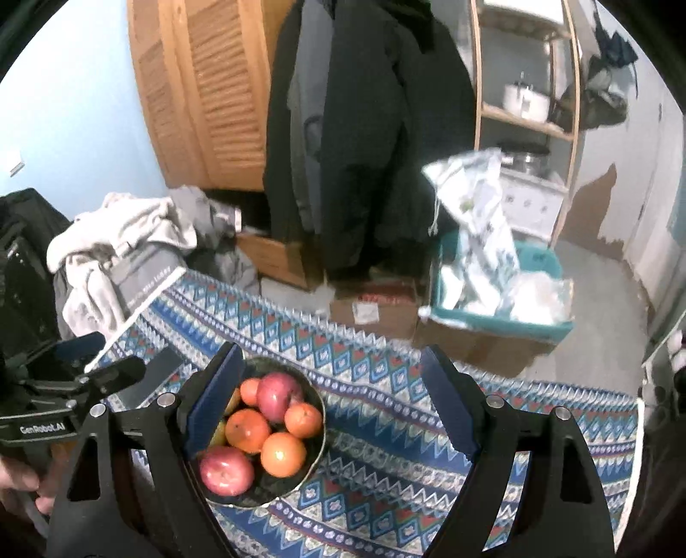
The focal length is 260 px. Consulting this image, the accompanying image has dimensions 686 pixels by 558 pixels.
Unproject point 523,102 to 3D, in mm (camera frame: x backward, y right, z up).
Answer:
(-434, 496, 453)

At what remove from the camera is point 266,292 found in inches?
42.54

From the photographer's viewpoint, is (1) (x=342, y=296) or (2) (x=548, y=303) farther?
(1) (x=342, y=296)

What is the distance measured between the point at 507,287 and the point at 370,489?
482mm

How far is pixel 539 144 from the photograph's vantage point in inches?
22.72

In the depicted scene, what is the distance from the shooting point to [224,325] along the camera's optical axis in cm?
49.7

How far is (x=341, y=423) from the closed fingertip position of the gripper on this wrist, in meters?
0.251

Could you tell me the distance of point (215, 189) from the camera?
1001 mm

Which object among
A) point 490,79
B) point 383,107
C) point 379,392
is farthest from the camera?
point 490,79

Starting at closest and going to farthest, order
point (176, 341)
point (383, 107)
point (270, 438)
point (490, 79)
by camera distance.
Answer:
point (270, 438) → point (383, 107) → point (176, 341) → point (490, 79)

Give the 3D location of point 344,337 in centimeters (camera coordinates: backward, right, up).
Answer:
(-44.0, 2.2, -10.1)

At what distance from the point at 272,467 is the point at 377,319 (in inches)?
22.67

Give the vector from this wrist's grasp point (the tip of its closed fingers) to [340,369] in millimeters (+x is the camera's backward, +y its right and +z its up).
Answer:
(-278, 13, -111)

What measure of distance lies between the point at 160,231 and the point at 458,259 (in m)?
0.723

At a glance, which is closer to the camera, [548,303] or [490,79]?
[548,303]

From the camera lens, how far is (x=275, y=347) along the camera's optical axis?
0.454 meters

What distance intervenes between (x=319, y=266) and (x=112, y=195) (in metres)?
0.808

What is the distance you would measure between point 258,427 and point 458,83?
882mm

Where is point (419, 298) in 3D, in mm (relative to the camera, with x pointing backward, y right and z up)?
(-762, 262, -62)

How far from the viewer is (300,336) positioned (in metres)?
0.457

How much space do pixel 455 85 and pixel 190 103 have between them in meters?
0.826

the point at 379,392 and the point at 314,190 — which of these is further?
the point at 314,190

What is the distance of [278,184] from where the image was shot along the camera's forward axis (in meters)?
0.645

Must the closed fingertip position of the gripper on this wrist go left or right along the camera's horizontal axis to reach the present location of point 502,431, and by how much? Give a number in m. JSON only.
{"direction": "right", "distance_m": 0.048}

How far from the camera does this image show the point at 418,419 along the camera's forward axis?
1.067 feet

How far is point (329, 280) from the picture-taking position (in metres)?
1.053

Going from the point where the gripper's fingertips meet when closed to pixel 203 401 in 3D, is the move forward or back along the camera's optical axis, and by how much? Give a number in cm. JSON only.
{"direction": "back", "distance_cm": 5.5}
